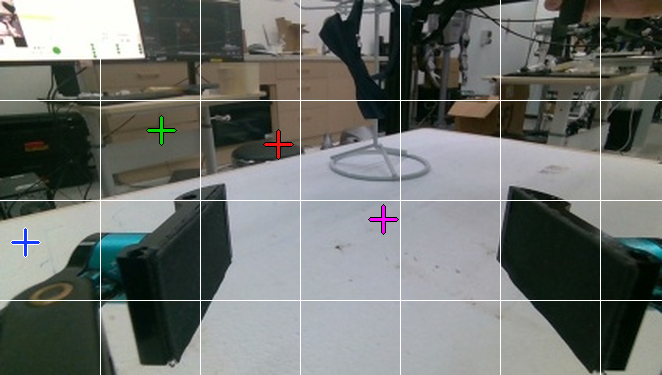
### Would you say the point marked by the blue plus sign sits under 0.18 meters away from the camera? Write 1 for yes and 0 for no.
0

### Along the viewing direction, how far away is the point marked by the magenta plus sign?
That's 0.31 meters.

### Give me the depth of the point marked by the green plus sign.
Maybe 2.45 meters.

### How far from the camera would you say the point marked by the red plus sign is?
The camera is 1.57 meters from the point marked by the red plus sign.

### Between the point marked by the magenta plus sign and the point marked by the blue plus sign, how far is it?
About 0.30 meters.

